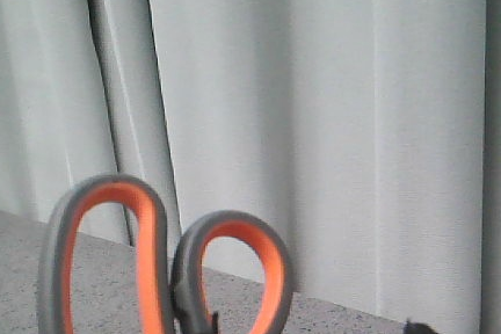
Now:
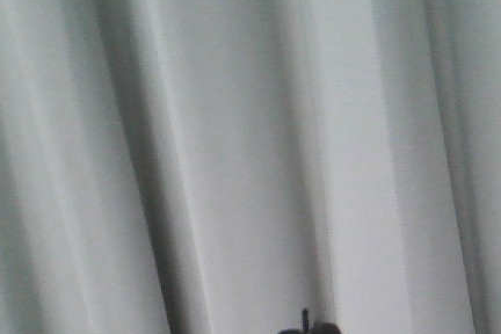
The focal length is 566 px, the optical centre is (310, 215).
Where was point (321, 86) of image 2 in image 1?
out of view
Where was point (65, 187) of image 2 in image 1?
out of view
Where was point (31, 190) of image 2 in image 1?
out of view
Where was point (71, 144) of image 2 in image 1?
out of view
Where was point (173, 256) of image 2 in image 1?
out of view
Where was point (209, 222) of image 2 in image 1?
out of view
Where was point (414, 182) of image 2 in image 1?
out of view
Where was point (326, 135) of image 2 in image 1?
out of view
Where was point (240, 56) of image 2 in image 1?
out of view
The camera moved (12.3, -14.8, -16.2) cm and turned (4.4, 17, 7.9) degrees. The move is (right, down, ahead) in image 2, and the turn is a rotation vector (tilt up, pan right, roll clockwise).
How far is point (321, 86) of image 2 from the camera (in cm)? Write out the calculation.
Same point in image 1: out of view, so can't triangulate
Depth by eye ≈ 43.5 cm
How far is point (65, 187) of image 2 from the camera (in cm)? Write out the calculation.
Same point in image 1: out of view, so can't triangulate
Depth by eye ≈ 47.7 cm
